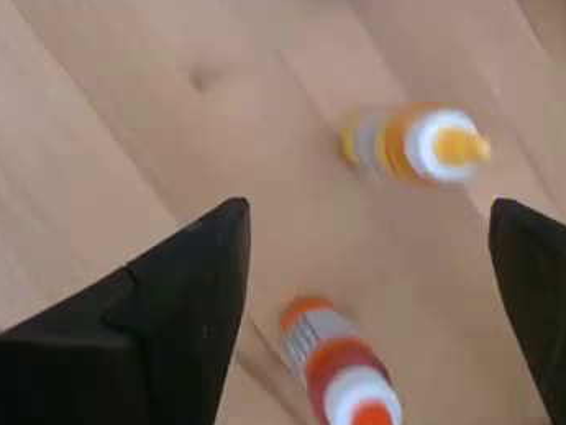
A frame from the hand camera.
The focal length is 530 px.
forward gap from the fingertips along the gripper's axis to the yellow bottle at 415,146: 4 inches
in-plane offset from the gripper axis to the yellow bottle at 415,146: right 1 inch; down 1 inch
